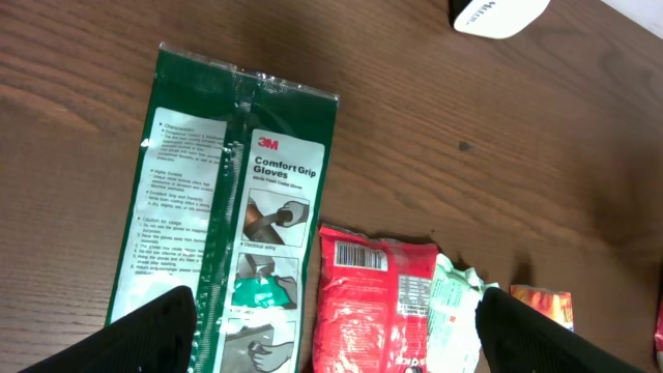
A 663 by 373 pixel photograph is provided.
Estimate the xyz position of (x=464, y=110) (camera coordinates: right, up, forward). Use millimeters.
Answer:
(139, 82, 357)

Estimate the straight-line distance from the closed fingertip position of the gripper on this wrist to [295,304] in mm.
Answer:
175

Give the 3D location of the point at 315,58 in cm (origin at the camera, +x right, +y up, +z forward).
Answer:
(-1.6, 11.4, 29.8)

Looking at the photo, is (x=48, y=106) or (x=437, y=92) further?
(x=437, y=92)

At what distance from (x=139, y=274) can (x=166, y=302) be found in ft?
0.568

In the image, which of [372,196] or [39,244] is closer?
[39,244]

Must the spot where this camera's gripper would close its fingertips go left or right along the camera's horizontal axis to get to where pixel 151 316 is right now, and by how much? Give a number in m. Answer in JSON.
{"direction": "left", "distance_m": 0.040}

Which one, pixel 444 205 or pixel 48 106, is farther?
pixel 444 205

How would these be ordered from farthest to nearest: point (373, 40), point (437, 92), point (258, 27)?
point (437, 92), point (373, 40), point (258, 27)

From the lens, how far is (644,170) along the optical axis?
47.0 cm

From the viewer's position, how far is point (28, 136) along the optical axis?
21.8 centimetres

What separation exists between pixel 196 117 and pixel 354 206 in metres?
0.148

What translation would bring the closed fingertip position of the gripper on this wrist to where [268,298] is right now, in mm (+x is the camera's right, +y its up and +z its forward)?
(-47, -49, 155)

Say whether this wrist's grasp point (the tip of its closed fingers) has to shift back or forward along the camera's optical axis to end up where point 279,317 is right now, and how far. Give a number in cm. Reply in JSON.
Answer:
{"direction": "forward", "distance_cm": 15.7}

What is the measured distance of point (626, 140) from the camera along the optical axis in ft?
1.511

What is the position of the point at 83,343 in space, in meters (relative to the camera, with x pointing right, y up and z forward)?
(-0.047, -0.030, 0.063)

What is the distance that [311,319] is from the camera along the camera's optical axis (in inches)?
10.80

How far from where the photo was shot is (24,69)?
22.0 centimetres

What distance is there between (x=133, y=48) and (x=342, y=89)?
16.7 cm

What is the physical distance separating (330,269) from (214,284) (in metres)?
0.086

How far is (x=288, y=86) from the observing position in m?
0.273

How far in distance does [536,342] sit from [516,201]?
347 millimetres

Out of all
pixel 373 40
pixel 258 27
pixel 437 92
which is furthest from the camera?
pixel 437 92

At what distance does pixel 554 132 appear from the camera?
40.7cm

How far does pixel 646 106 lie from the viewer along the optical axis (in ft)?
1.593

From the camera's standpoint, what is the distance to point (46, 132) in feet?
0.728

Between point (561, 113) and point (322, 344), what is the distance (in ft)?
1.296
